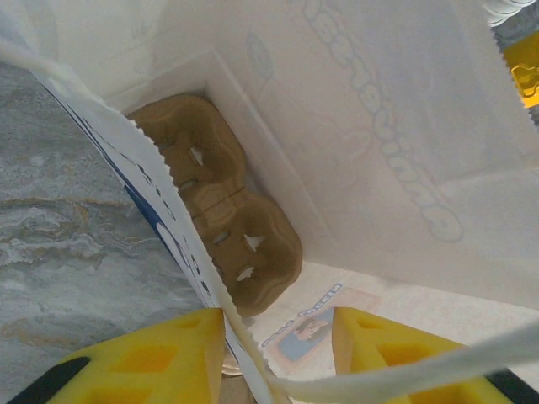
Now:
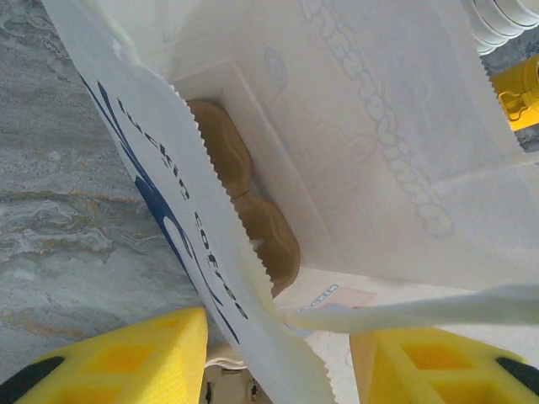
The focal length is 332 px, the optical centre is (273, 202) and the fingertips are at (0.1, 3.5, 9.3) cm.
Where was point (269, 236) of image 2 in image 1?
[269, 232]
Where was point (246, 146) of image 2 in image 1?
[237, 139]
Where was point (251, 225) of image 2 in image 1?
[249, 222]
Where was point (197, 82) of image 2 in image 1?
[179, 77]
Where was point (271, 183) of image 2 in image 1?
[267, 178]
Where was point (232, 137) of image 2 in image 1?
[221, 131]
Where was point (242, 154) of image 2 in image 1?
[233, 148]
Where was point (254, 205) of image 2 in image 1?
[251, 202]
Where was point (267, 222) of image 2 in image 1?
[265, 219]
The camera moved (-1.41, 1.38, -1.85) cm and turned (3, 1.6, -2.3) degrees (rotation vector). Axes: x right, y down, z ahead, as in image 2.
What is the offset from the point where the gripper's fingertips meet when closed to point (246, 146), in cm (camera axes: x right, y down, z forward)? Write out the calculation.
Match in image 1: (237, 139)
Lens distortion: small
With the camera's turn undone = (237, 139) rotated by (-3, -1.6, 2.3) degrees = (230, 155)
Disparity in x = 230 − 246 = -16 px
Pixels from centre = 230 − 273 = -43 px
Depth = (focal length × move right − pixels from centre × move ahead) ÷ disparity = (332 × (-1.41) − (-43) × (-1.85)) ÷ (-16) = (-468.12 − 79.55) ÷ (-16) = -547.67 ÷ (-16) = 34.2 cm
Right of the camera = (x − centre x) × depth ÷ focal length = (246 − 273) × 34.2 ÷ 332 = -2.8 cm
Down from the camera = (y − centre y) × depth ÷ focal length = (146 − 202) × 34.2 ÷ 332 = -5.8 cm
Offset = (right, down, depth) − fingertips = (-2.8, -5.8, 34.2) − (0.1, 3.5, 9.3) = (-2.9, -9.3, 24.9) cm
Is that point where the fingertips would close? no
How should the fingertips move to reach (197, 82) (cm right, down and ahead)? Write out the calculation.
Match in image 1: (179, 77)
Lens distortion: small
With the camera's turn undone = (179, 77) rotated by (-3, -1.6, 2.3) degrees = (175, 92)
Disparity in x = 175 − 197 = -22 px
Pixels from centre = 175 − 273 = -98 px
Depth = (focal length × move right − pixels from centre × move ahead) ÷ disparity = (332 × (-1.41) − (-98) × (-1.85)) ÷ (-22) = (-468.12 − 181.3) ÷ (-22) = -649.42 ÷ (-22) = 29.5 cm
Right of the camera = (x − centre x) × depth ÷ focal length = (197 − 273) × 29.5 ÷ 332 = -6.8 cm
Down from the camera = (y − centre y) × depth ÷ focal length = (82 − 202) × 29.5 ÷ 332 = -10.7 cm
Offset = (right, down, depth) − fingertips = (-6.8, -10.7, 29.5) − (0.1, 3.5, 9.3) = (-6.9, -14.2, 20.2) cm
Is that point where the fingertips would close? no
